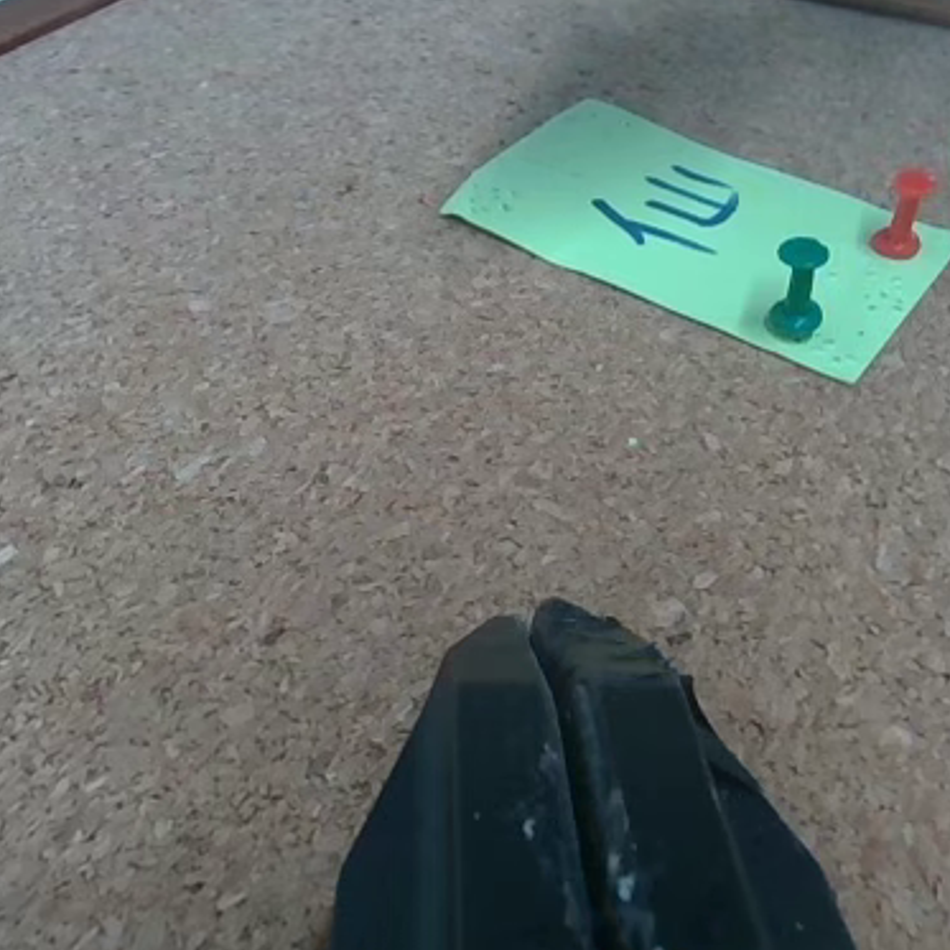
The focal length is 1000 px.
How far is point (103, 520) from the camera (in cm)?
12.2
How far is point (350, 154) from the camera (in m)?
0.185
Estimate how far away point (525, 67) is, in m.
0.213
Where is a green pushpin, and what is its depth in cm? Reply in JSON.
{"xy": [801, 291], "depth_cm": 14.5}
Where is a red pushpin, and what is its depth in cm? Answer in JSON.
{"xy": [900, 207], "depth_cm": 16.1}
